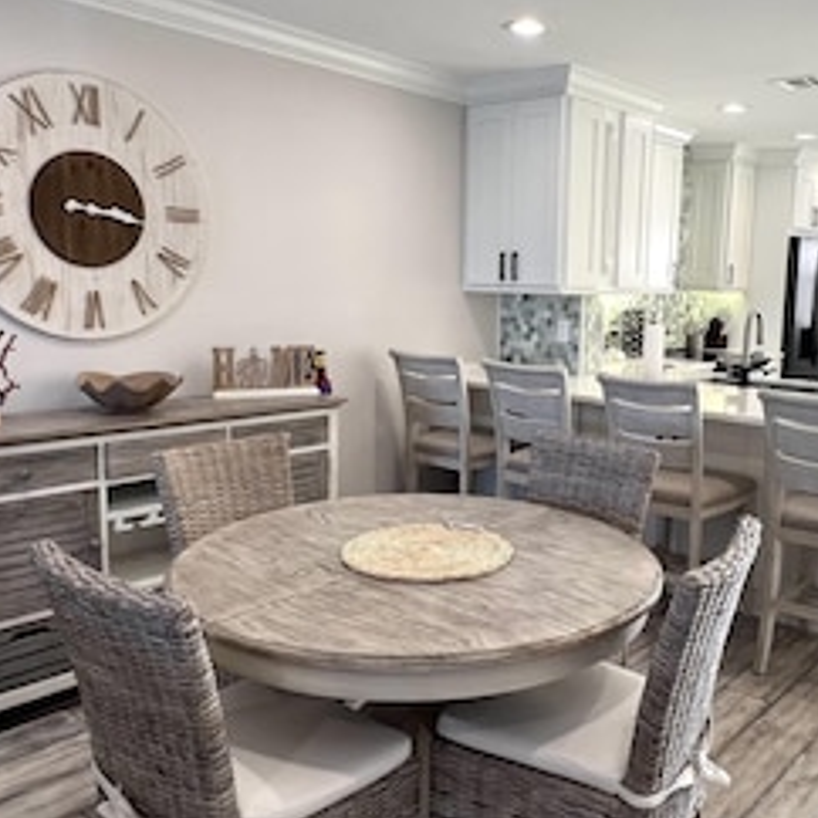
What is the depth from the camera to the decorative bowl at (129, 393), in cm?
305.7
